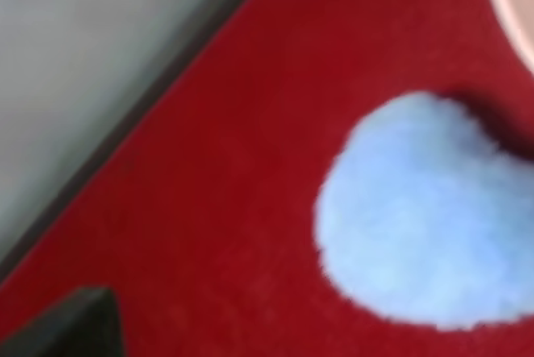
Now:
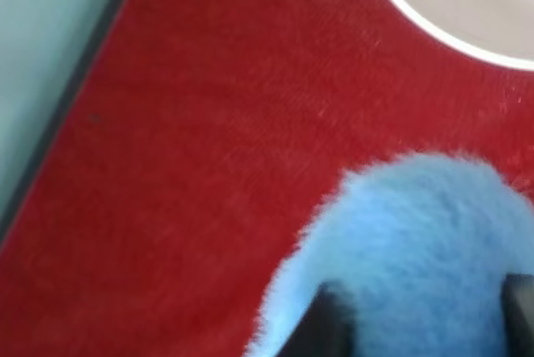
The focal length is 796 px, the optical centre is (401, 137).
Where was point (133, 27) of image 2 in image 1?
[222, 54]
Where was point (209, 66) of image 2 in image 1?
[297, 107]
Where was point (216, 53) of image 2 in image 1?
[308, 95]
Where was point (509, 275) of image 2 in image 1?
on the gripper
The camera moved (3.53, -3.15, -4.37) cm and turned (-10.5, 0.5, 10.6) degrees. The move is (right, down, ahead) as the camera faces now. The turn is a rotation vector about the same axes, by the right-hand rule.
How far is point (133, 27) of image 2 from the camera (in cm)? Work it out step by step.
In image 1: (222, 54)
Lens distortion: small
With the camera's turn undone = (222, 54) rotated by (10.5, -0.5, -10.6) degrees = (182, -61)
Disparity in y = -61 − 27 = -88 px
Pixels from centre = -61 − 137 = -198 px
Depth = (focal length × move down − pixels from centre × move ahead) / disparity = (796 × (-3.15) − (-198) × (-4.37)) / (-88) = (-2507.4 − 865.26) / (-88) = -3372.66 / (-88) = 38.3 cm
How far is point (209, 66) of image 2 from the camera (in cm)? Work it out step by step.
In image 1: (297, 107)
Lens distortion: small
With the camera's turn undone = (297, 107) rotated by (10.5, -0.5, -10.6) degrees = (270, -20)
Disparity in y = -20 − 66 = -86 px
Pixels from centre = -20 − 137 = -157 px
Depth = (focal length × move down − pixels from centre × move ahead) / disparity = (796 × (-3.15) − (-157) × (-4.37)) / (-86) = (-2507.4 − 686.09) / (-86) = -3193.49 / (-86) = 37.1 cm
